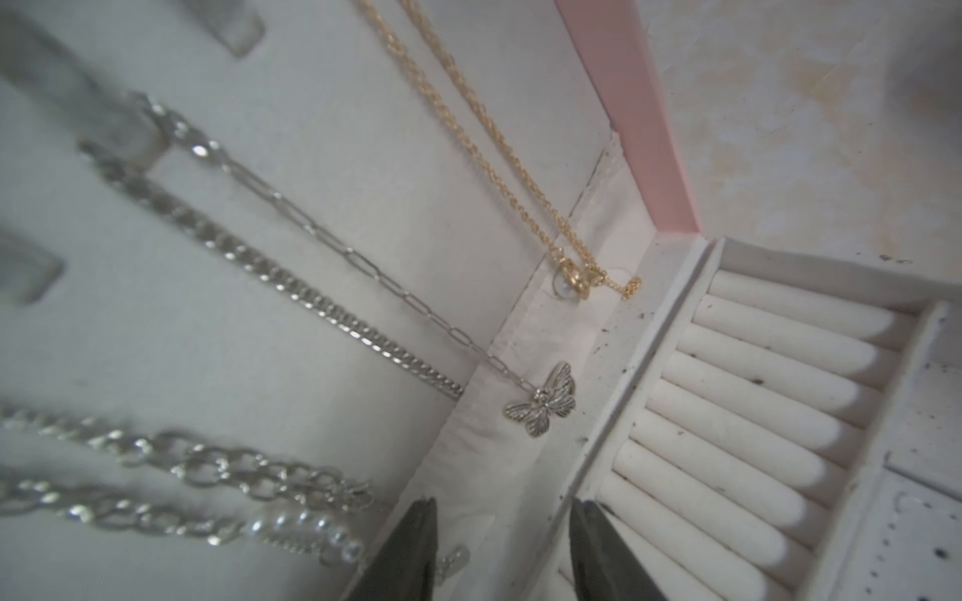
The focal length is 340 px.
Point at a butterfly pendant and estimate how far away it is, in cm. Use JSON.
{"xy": [552, 401], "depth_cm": 12.2}
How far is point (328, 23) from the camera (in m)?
0.06
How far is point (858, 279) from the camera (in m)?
0.11
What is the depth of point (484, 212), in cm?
9.3
